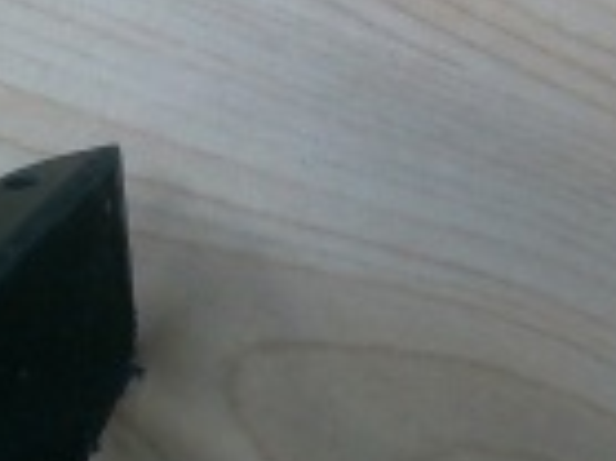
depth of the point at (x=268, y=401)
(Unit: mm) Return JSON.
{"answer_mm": 105}
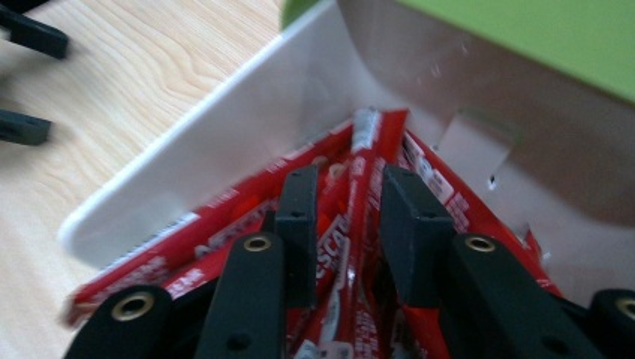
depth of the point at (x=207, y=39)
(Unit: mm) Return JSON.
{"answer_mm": 280}
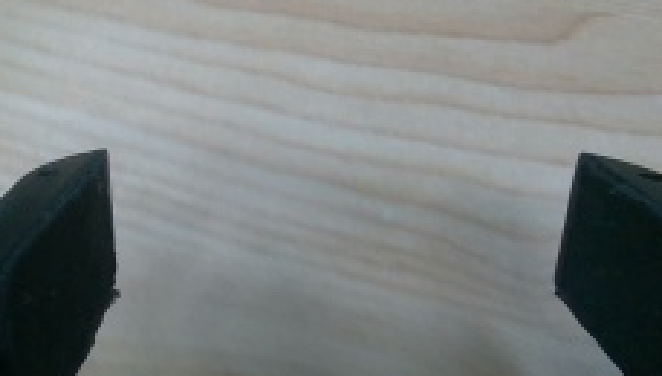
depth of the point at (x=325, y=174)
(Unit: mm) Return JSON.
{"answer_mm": 141}
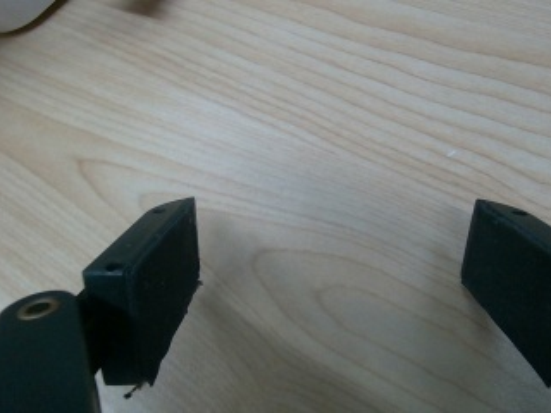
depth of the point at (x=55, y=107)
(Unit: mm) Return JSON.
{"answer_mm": 156}
